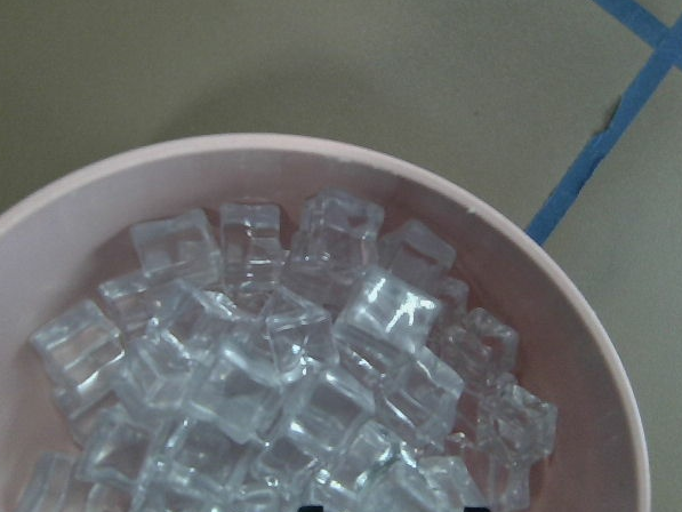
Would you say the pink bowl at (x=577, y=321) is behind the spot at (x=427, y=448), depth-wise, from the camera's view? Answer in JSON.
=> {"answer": false}
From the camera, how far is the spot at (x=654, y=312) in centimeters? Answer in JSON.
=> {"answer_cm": 23.2}
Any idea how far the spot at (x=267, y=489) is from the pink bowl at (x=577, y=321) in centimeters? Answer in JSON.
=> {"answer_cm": 10.9}
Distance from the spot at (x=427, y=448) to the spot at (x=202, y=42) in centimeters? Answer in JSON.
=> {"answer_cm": 17.5}
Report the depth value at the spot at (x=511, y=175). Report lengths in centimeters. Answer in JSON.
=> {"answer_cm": 22.2}
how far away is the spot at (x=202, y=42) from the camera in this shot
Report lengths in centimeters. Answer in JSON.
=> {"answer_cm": 21.1}
